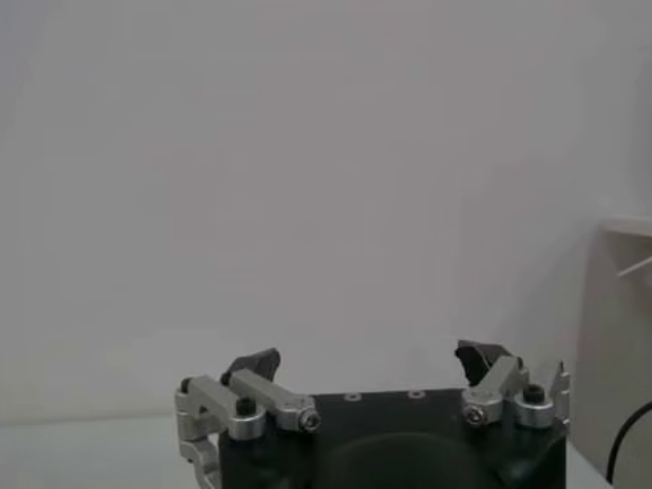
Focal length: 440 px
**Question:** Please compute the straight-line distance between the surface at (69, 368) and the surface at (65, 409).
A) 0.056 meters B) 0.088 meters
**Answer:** A

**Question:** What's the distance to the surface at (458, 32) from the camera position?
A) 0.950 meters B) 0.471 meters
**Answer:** B

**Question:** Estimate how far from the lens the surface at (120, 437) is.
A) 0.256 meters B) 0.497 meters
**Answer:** B

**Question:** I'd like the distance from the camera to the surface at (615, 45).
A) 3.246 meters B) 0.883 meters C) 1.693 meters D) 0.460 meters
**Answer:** D

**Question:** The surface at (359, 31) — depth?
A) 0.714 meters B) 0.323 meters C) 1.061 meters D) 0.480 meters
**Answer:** D

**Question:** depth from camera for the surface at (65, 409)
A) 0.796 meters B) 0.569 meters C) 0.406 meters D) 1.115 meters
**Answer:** B

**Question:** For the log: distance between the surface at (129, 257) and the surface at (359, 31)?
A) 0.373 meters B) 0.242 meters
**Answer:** A

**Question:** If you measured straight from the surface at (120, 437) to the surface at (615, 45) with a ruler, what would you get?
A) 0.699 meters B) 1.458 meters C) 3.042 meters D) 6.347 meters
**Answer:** A

